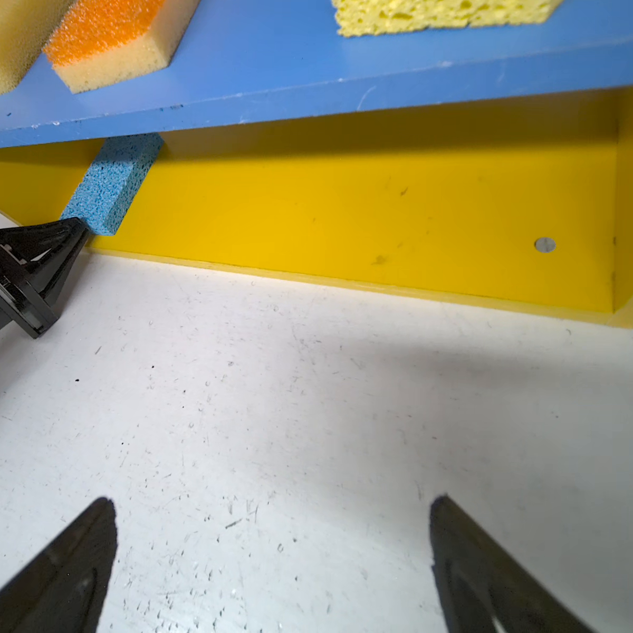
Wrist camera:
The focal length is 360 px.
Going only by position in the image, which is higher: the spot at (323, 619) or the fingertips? The fingertips
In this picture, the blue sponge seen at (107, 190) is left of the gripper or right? Left
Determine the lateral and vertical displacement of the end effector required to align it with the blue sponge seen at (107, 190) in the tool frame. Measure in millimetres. Left 174mm, up 30mm
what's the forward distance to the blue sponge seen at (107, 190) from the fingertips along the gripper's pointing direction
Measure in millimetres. 318mm
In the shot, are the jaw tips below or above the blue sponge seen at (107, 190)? Below
